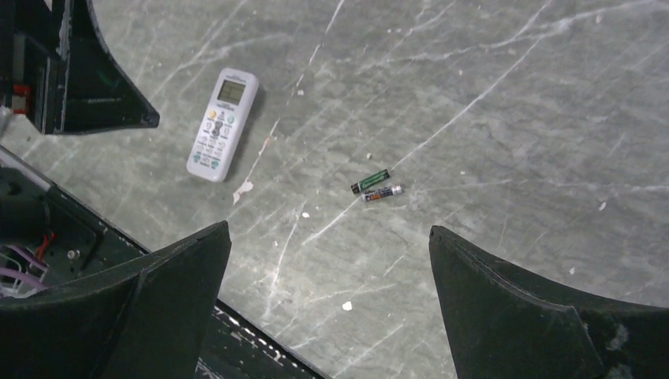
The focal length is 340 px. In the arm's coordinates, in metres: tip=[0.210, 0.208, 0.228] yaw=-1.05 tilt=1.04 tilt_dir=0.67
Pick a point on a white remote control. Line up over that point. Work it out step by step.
White remote control: at (233, 95)
Spot straight below the gripper: (387, 235)
Gap right in the picture ~ -0.172 m
Gap up in the picture ~ 0.161 m
Picture right, in the arm's axes = (cos(yaw), sin(yaw)) = (cos(-1.05), sin(-1.05)) = (0.498, -0.867)
Picture up, in the arm's axes = (-sin(yaw), cos(yaw)) = (0.867, 0.498)
Move = gap right * picture right + gap up * picture up = -0.172 * (0.498, -0.867) + 0.161 * (0.867, 0.498) = (0.054, 0.229) m
Goal = tip + move = (0.210, 0.208) + (0.054, 0.229) = (0.264, 0.437) m
Distance to move = sqrt(0.054**2 + 0.229**2) = 0.235 m
Already lined up (within 0.02 m)? 0.235 >= 0.02, so no
